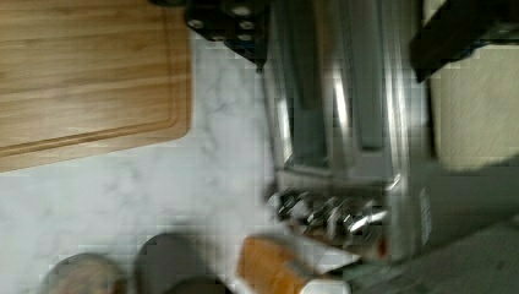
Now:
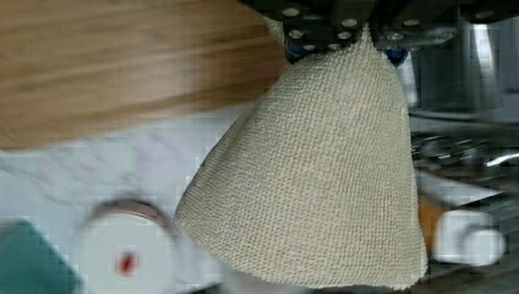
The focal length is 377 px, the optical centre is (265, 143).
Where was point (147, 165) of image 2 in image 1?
out of view
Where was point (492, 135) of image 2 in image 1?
[355, 194]
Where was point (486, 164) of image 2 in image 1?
[348, 226]
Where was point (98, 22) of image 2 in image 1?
out of view
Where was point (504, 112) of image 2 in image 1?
[358, 171]
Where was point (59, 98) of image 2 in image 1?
out of view
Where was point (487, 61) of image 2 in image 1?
[338, 118]
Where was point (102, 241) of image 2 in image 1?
out of view
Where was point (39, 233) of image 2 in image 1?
out of view
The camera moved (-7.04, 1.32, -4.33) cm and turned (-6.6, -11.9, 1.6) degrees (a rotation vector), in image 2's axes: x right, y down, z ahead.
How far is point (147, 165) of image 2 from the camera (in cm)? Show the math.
Match in image 1: out of view, so can't triangulate
Estimated depth ≈ 49.9 cm
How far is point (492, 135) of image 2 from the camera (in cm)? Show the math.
Match in image 1: (355, 194)
Lens distortion: small
With the camera's turn undone = (355, 194) rotated by (6.6, 11.9, -1.6) degrees = (443, 148)
Disparity in x = 443 - 492 = -49 px
Pixels from centre = 443 - 265 = 178 px
Depth = (focal length × move right - pixels from centre × move ahead) / disparity = (377 × (-7.04) - 178 × (-4.33)) / (-49) = (-2654.08 - (-770.74)) / (-49) = -1883.34 / (-49) = 38.4 cm
